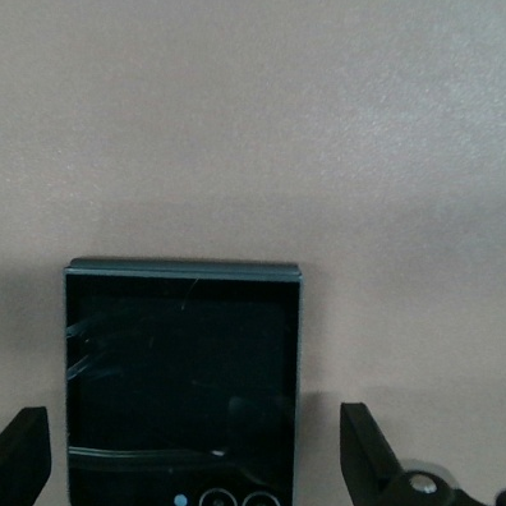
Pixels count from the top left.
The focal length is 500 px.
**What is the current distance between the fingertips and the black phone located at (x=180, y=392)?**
2.1 cm

